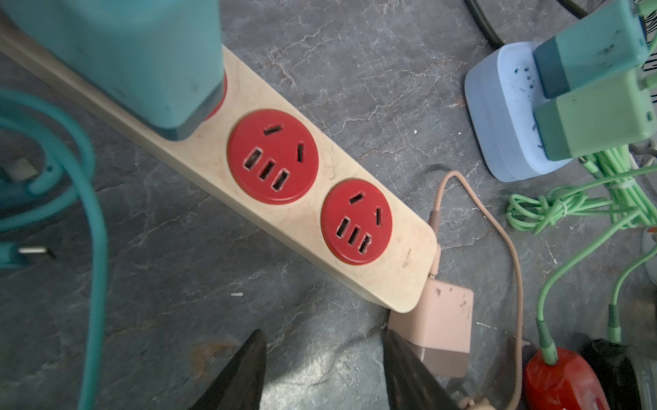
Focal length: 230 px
Query: Compute the x-y correction (tool frame, no approach) needed to point the gripper at the teal adapter at (589, 40).
Result: Right 17.9 cm, up 11.3 cm.
Query: How far do I need to slide sideways to line up with the beige power strip?
Result: Right 3.0 cm.
Query: I need the approach-axis distance from the fingertips to the beige power strip.
Result: 2.0 cm.
Query: How far away along the pointing direction is the teal adapter at (589, 40) from the gripper fingertips?
Result: 12.4 cm.
